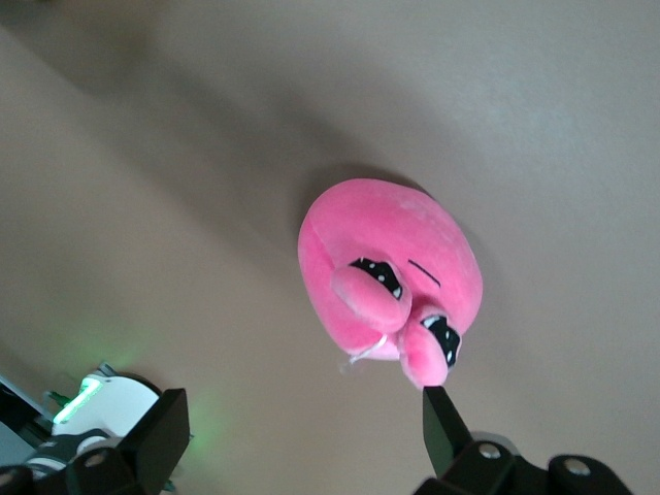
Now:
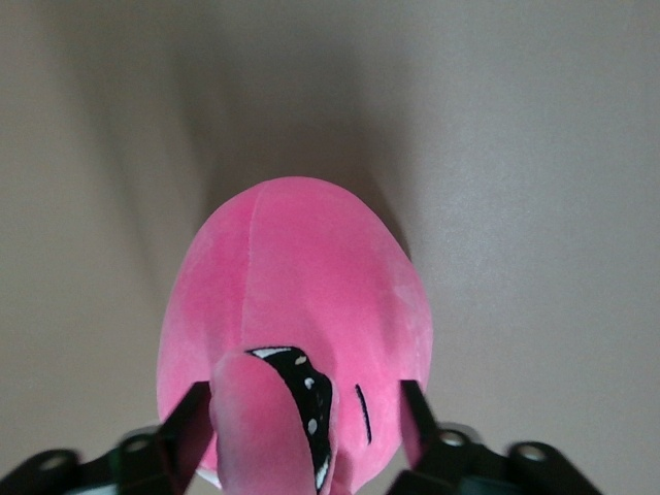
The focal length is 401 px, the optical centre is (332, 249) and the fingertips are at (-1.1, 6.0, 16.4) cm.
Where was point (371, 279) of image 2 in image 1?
[384, 209]
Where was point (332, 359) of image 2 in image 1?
[385, 255]
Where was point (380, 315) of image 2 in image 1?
[397, 222]
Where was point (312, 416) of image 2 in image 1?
[379, 274]
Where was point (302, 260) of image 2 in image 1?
[344, 225]
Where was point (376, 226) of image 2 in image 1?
[375, 183]
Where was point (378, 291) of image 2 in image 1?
[391, 212]
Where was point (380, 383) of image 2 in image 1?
[420, 252]
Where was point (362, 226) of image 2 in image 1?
[366, 189]
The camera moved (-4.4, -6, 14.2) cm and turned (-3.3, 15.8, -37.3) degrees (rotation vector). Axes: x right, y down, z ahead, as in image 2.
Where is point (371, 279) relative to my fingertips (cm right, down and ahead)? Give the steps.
In image 1: (384, 209)
Lens distortion: small
Without the rotation = (384, 209) rotated by (3.3, -15.8, 37.3) degrees = (301, 192)
Shift in y = 192 − 279 = -87 px
Pixels from centre = 192 − 249 = -57 px
Depth = (focal length × move down − pixels from centre × move ahead) ÷ shift = (401 × (-6) − (-57) × 14.2) ÷ (-87) = (-2406 − (-809.4)) ÷ (-87) = -1596.6 ÷ (-87) = 18.4 cm
Right of the camera = (x − centre x) × depth ÷ focal length = (371 − 332) × 18.4 ÷ 401 = 1.8 cm
Down from the camera = (y − centre y) × depth ÷ focal length = (279 − 249) × 18.4 ÷ 401 = 1.4 cm
Offset = (right, down, depth) − fingertips = (1.8, 1.4, 18.4) − (-1.1, 6.0, 16.4) = (2.9, -4.6, 2.0) cm
Would closing now pinch that exact spot? no
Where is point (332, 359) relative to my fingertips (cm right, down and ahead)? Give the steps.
In image 1: (385, 255)
Lens distortion: small
Without the rotation = (385, 255) rotated by (3.3, -15.8, 37.3) degrees = (274, 229)
Shift in y = 229 − 359 = -130 px
Pixels from centre = 229 − 249 = -20 px
Depth = (focal length × move down − pixels from centre × move ahead) ÷ shift = (401 × (-6) − (-20) × 14.2) ÷ (-130) = (-2406 − (-284)) ÷ (-130) = -2122 ÷ (-130) = 16.3 cm
Right of the camera = (x − centre x) × depth ÷ focal length = (332 − 332) × 16.3 ÷ 401 = 0.0 cm
Down from the camera = (y − centre y) × depth ÷ focal length = (359 − 249) × 16.3 ÷ 401 = 4.5 cm
Offset = (right, down, depth) − fingertips = (0.0, 4.5, 16.3) − (-1.1, 6.0, 16.4) = (1.1, -1.5, -0.1) cm
Would closing now pinch that exact spot? maybe
